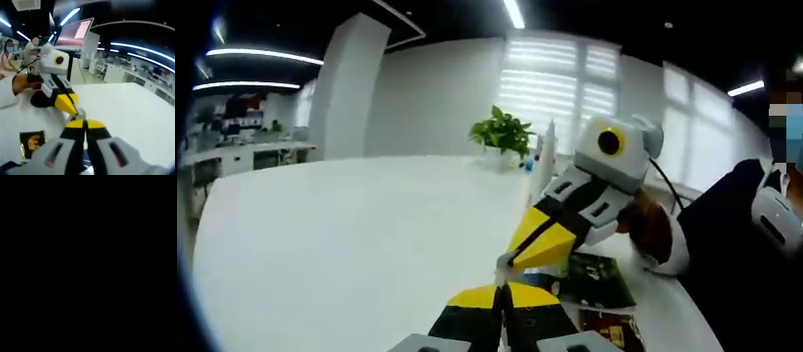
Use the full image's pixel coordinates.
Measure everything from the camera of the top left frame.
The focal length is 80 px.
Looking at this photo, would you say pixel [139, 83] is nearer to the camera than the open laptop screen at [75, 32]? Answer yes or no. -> No
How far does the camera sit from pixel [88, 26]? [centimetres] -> 35.8cm
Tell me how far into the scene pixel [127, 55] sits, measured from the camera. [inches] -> 174.0in
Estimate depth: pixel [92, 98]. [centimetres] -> 31.8cm
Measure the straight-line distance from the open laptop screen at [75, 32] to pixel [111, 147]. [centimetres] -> 58.0cm
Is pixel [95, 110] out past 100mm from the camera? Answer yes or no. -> Yes
